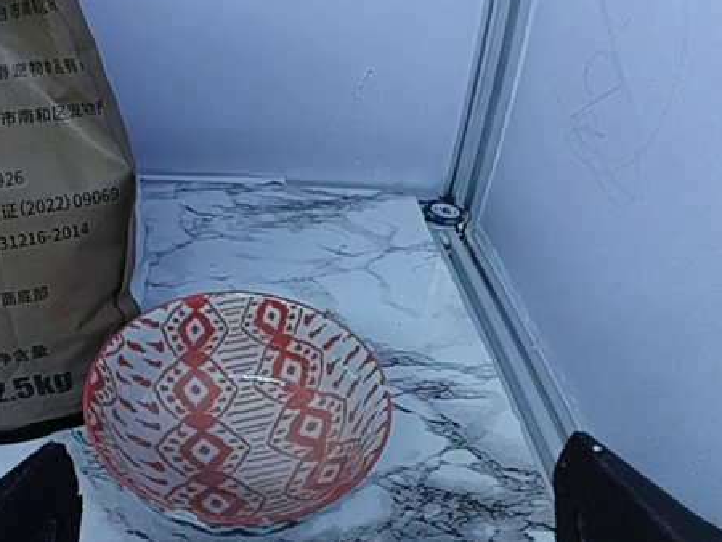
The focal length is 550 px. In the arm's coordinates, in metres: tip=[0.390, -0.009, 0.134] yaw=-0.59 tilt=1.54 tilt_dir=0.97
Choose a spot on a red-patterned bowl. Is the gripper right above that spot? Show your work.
Red-patterned bowl: at (238, 409)
Going straight down, the gripper lands: below the image
Error right in the image ≈ -0.024 m
Error up in the image ≈ 0.113 m
Image right, in the arm's axes = (cos(yaw), sin(yaw)) = (cos(-0.59), sin(-0.59)) = (0.831, -0.556)
Image up, in the arm's axes = (-sin(yaw), cos(yaw)) = (0.556, 0.831)
Move = error right * image right + error up * image up = -0.024 * (0.831, -0.556) + 0.113 * (0.556, 0.831) = (0.043, 0.107) m
Target = tip + move = (0.390, -0.009) + (0.043, 0.107) = (0.433, 0.098) m
Distance to move = sqrt(0.043^2 + 0.107^2) = 0.115 m
Lined up (within 0.02 m)? 0.115 >= 0.02, so no
